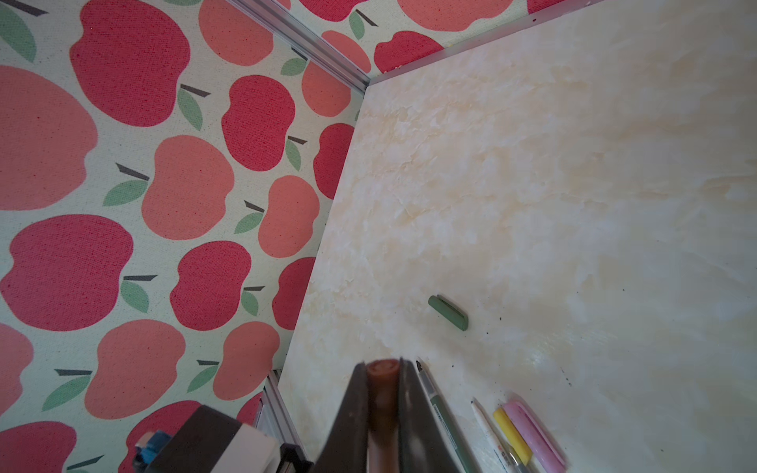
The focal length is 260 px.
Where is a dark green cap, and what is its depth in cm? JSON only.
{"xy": [447, 313], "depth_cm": 32.4}
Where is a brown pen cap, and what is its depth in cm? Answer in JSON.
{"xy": [383, 369], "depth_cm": 8.5}
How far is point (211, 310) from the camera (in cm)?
56.8
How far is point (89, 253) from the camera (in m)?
0.442
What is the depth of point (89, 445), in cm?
48.7
